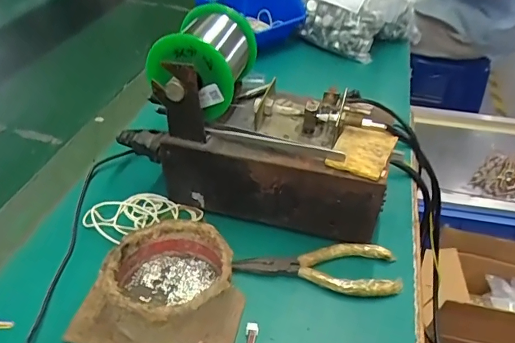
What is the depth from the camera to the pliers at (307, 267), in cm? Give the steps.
Edges: (241, 271), (400, 280)
Physical size parallel to the image plane: about 12.4 cm
Size in pixels = sqrt((400 - 241)^2 + (280 - 271)^2) = 159 px
Focal length: about 450 px
Depth = focal length * physical size / size in pixels = 450 * 12.4 / 159 = 35.1 cm
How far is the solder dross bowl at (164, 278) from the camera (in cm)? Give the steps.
Edges: (99, 273), (231, 273)
Physical size parallel to the image plane: about 9.1 cm
Size in pixels = 231 - 99 = 132 px
Depth = focal length * physical size / size in pixels = 450 * 9.1 / 132 = 31.0 cm
